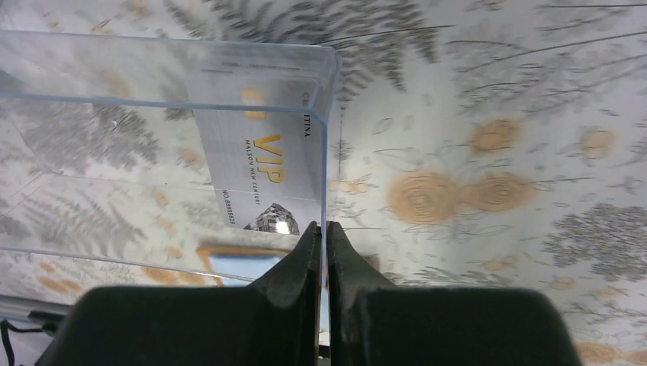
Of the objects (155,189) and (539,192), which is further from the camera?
(155,189)

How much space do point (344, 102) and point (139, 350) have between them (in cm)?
15.3

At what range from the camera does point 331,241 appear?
11.6 cm

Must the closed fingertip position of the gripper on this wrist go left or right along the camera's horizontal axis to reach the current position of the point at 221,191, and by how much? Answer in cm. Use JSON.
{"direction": "left", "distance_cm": 5.2}

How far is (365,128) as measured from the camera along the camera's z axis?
0.177 m

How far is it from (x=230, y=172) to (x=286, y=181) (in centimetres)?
2.7

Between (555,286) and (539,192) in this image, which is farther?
(555,286)

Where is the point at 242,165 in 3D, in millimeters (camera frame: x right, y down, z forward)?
(-39, -10, 152)

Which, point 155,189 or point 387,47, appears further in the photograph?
point 155,189

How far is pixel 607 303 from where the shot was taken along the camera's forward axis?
22.8 cm

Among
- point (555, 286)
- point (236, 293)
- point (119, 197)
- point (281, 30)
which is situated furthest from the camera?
point (119, 197)

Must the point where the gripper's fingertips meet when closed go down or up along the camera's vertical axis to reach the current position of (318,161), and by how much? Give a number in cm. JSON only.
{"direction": "up", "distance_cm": 2.9}

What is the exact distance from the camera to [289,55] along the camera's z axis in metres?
0.145

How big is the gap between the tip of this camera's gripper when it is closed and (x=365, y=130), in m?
0.060

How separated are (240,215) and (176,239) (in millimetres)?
152

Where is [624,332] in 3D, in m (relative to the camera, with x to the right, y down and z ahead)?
(0.223, 0.109, 0.245)

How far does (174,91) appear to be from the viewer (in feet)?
0.610

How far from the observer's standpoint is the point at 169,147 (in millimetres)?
218

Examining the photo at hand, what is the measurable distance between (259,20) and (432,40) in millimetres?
78

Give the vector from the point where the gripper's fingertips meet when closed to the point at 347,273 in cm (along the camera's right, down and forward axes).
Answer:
(0.6, 0.5, -6.2)

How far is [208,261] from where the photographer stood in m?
0.308

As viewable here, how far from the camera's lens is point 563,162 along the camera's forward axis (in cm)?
16.5

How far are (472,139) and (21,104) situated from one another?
0.285 meters

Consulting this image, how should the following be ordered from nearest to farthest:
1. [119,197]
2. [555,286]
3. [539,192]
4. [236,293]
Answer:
[236,293], [539,192], [555,286], [119,197]

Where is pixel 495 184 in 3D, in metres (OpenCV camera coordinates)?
(0.094, -0.001, 0.182)

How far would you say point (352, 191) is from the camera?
0.209 meters

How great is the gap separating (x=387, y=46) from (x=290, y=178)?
0.074 metres
